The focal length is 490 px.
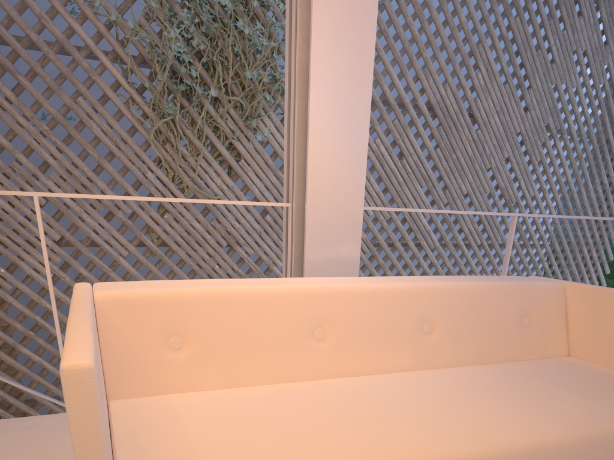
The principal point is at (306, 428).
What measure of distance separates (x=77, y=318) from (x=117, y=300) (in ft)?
0.65

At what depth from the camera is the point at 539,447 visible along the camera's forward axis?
2.10 feet

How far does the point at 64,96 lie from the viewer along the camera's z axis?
2083 millimetres

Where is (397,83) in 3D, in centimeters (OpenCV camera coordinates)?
(51, -193, 276)

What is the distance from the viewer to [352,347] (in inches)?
34.1

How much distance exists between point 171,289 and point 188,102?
2067mm

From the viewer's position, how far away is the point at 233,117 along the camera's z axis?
7.97 ft

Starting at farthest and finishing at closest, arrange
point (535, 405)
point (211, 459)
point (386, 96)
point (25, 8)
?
point (386, 96) → point (25, 8) → point (535, 405) → point (211, 459)

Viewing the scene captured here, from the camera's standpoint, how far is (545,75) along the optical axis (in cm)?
321

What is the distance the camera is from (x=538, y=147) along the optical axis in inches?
134

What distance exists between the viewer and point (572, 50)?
10.7 feet

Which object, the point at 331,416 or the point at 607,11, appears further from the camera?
the point at 607,11

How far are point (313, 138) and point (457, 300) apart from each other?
0.50 m

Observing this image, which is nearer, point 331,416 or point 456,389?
point 331,416

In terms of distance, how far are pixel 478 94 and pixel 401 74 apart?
1.86 feet

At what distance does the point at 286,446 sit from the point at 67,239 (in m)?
2.21

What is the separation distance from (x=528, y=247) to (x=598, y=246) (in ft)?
2.86

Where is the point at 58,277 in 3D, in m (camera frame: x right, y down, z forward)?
(-1.19, -0.73, 2.37)

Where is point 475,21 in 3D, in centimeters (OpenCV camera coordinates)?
(97, -235, 285)

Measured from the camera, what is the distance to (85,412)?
40 cm

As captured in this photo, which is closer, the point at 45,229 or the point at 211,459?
the point at 211,459

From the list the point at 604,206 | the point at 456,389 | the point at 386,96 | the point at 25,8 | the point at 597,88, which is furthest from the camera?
the point at 604,206

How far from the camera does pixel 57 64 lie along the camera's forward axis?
204 centimetres
